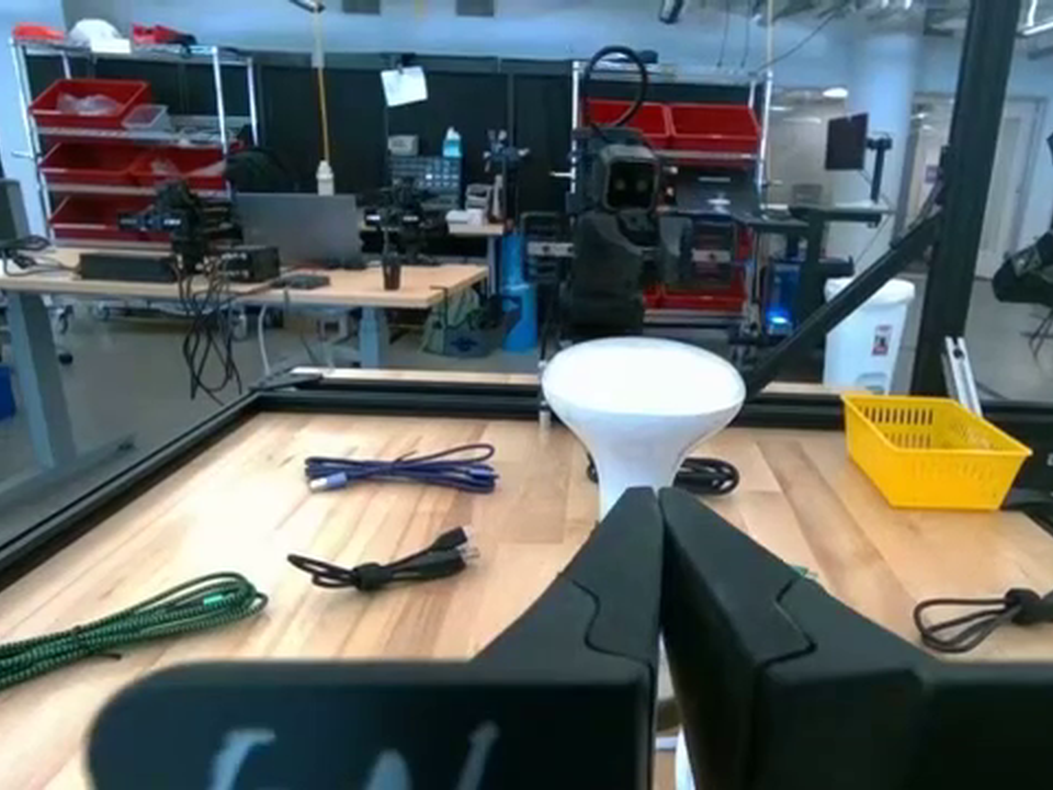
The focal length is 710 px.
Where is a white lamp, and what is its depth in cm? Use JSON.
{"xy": [646, 393], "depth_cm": 30.8}
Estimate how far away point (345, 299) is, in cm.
188.8
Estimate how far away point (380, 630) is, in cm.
40.8
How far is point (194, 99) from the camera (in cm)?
436.1
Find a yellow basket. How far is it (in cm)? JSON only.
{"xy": [937, 459], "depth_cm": 56.5}
